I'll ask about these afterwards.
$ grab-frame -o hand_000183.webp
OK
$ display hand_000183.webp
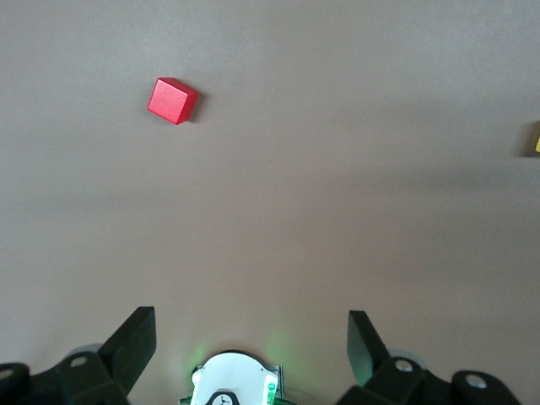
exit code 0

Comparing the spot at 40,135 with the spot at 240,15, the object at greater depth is the spot at 40,135.
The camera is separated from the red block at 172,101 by 0.462 m.
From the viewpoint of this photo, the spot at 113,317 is 0.680 m away.
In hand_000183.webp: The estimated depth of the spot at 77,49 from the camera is 0.491 m.
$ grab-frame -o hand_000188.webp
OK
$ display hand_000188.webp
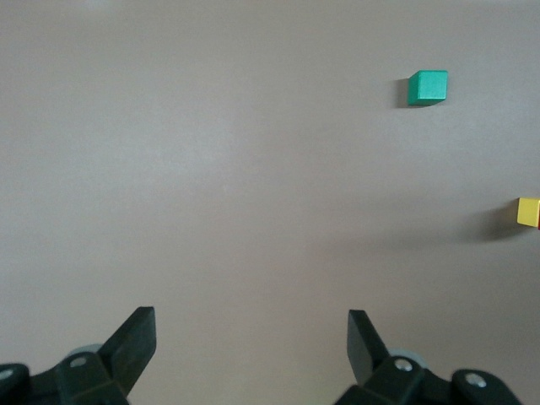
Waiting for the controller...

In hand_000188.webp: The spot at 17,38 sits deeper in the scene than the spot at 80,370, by 0.518 m.
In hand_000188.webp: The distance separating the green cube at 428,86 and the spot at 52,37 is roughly 0.699 m.
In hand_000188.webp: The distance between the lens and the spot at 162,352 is 0.675 m.
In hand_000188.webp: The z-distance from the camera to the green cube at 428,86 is 0.558 m.
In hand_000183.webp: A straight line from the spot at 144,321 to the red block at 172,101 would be 0.389 m long.
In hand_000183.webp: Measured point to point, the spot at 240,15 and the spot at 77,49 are 0.254 m apart.
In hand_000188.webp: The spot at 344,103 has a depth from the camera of 0.612 m.
